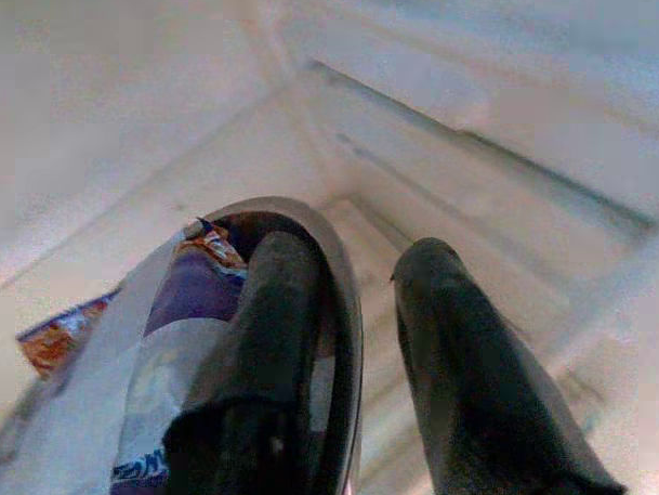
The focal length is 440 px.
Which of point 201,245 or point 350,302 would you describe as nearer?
point 350,302

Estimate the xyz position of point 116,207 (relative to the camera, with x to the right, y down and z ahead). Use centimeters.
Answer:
(-13.0, -2.4, 26.4)

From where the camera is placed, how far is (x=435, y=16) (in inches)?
5.42

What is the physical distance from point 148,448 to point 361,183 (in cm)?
24.1

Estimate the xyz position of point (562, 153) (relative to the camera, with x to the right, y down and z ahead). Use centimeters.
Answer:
(7.0, -2.8, 13.1)

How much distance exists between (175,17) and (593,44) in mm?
199

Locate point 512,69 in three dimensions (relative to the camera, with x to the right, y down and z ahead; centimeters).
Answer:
(5.3, -5.2, 12.6)

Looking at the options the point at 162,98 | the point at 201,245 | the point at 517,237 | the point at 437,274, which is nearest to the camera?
the point at 437,274

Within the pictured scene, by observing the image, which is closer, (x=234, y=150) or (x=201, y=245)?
(x=201, y=245)

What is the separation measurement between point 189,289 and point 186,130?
17.8 centimetres

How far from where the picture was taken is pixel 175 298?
0.108 metres

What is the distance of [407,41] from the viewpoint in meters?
0.157

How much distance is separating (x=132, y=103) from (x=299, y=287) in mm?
207

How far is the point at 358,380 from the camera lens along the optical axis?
0.082 meters

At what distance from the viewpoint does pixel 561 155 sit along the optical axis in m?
0.132

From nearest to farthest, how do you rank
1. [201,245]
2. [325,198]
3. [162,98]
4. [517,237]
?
[201,245] → [517,237] → [162,98] → [325,198]

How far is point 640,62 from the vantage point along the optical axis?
0.095 meters

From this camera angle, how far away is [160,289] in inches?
4.59

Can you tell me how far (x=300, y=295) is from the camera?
0.243 feet

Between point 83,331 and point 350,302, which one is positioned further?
point 83,331

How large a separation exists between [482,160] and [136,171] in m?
0.197

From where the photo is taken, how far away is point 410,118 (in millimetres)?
190

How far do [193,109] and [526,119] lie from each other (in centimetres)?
19.0
